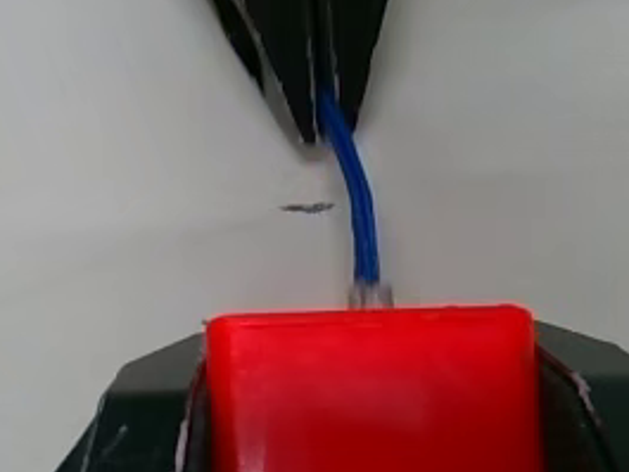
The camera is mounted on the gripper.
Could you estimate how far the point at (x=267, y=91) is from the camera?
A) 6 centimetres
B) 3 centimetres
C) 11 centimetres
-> C
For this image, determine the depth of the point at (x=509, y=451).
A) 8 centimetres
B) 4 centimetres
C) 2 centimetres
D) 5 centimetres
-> A
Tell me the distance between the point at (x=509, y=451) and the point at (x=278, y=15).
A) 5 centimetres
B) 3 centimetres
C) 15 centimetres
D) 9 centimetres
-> A
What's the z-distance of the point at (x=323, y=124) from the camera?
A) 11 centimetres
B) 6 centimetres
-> A
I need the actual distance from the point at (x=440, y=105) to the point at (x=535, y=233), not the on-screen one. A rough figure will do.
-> 2 centimetres
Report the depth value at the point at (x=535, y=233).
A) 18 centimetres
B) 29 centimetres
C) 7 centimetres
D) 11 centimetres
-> D
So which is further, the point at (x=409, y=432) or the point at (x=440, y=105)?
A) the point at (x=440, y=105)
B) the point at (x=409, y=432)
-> A
